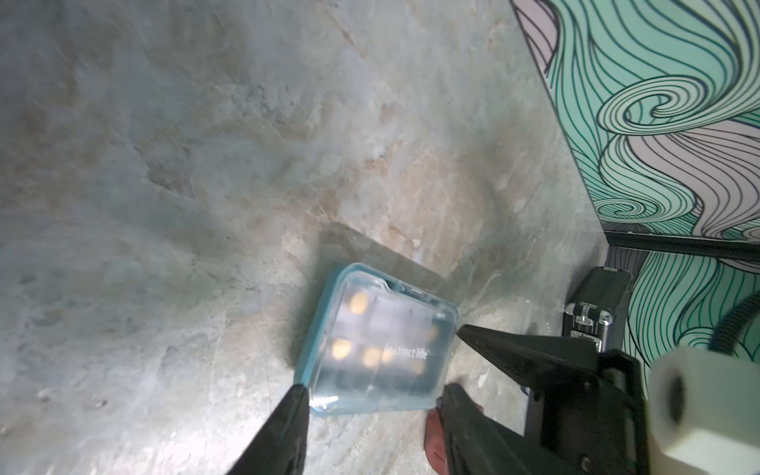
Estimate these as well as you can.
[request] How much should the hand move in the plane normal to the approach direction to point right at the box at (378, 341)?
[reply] 2 mm right, 36 mm down
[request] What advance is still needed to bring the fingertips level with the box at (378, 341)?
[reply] 56 mm
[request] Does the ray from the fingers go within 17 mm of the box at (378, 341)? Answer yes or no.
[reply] no
